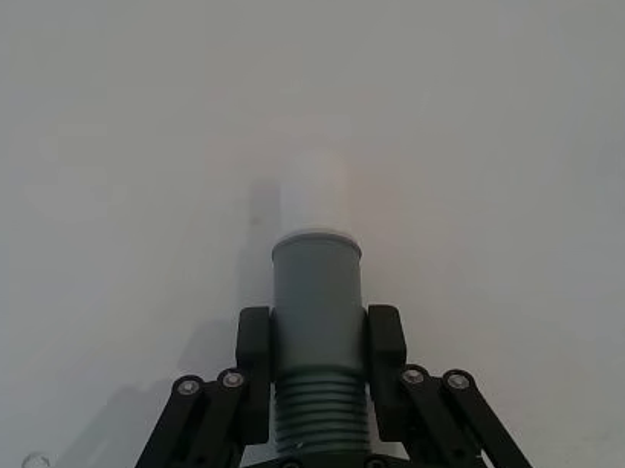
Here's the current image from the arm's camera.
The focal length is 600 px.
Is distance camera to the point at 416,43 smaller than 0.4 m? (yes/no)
Yes

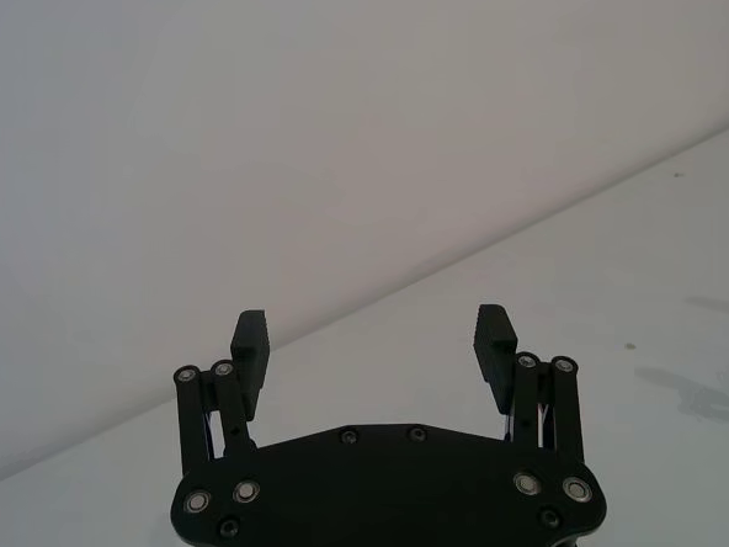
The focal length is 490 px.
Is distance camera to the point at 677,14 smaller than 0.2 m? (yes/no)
No

